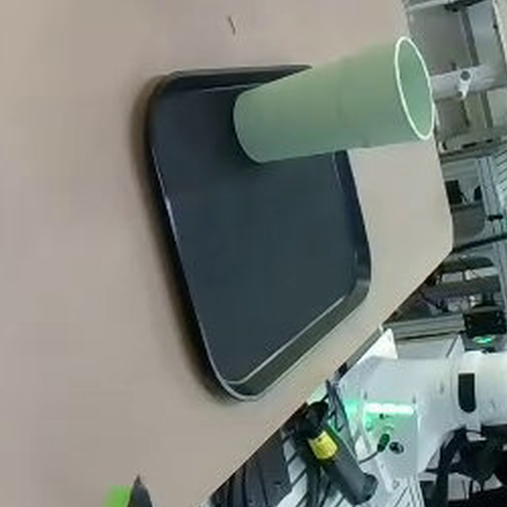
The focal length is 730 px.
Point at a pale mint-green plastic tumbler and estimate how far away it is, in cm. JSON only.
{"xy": [368, 98], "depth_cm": 56.2}
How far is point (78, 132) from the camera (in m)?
0.450
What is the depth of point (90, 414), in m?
0.421
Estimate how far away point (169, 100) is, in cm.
54.5
